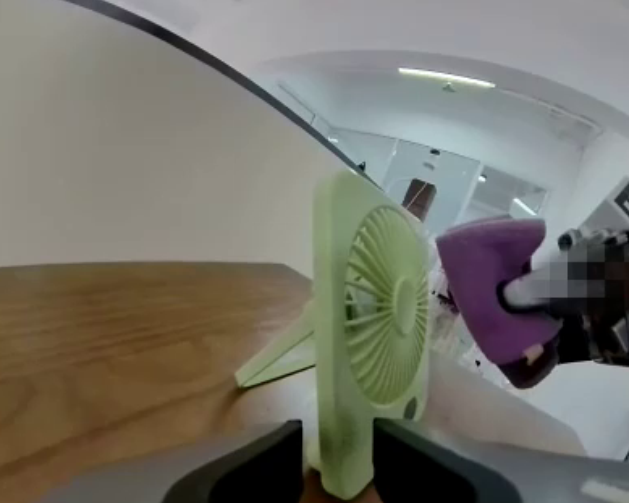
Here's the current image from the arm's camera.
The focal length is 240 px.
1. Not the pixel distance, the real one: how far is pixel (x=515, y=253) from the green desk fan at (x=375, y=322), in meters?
around 0.112 meters
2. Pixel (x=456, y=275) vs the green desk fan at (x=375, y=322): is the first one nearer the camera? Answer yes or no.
no
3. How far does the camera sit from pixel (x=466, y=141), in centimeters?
around 281.5 centimeters
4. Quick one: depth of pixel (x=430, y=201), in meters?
around 1.458 meters
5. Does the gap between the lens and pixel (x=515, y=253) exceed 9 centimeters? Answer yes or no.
yes
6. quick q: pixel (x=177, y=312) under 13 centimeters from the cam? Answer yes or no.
no
